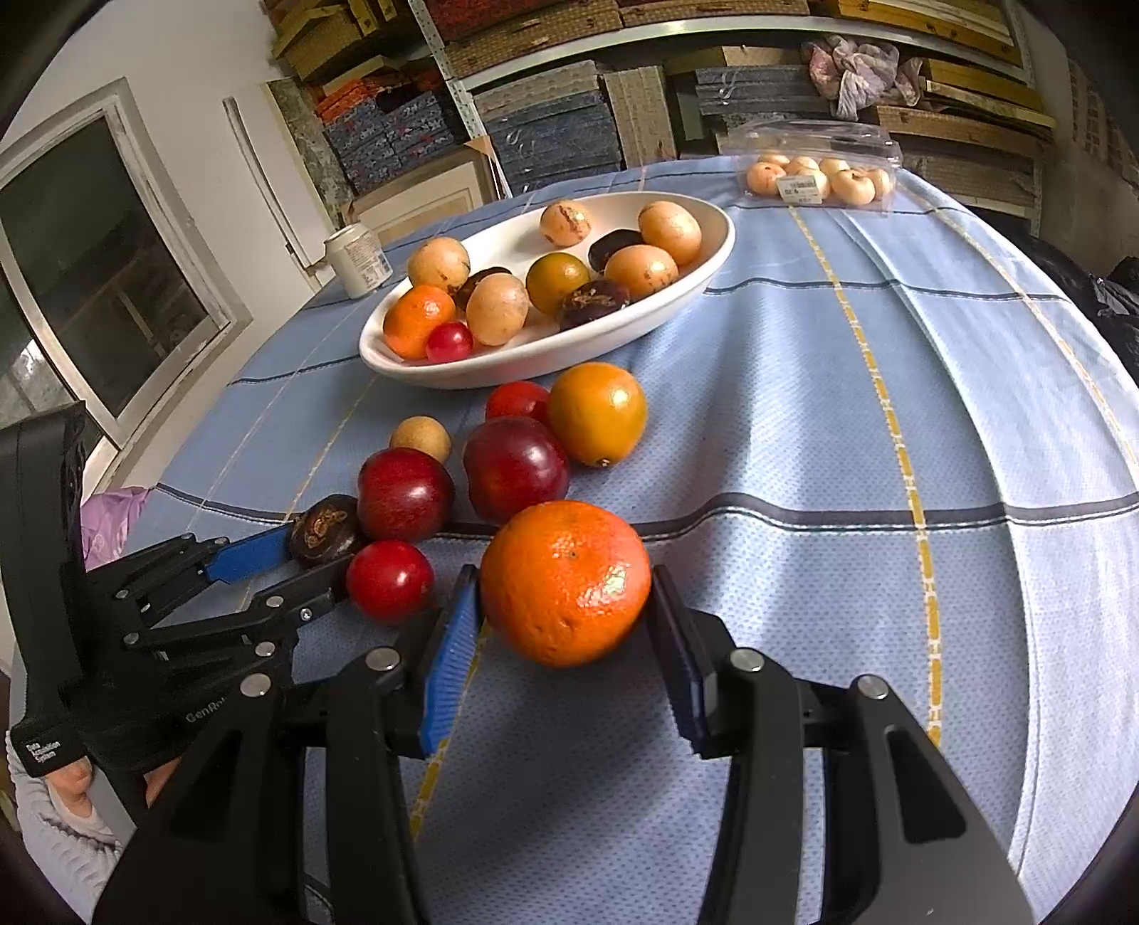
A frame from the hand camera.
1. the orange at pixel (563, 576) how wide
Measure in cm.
About 4.2 cm, judging by the image.
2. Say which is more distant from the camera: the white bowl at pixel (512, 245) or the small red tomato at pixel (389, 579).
The white bowl is more distant.
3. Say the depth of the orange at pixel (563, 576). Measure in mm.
Close to 102 mm.
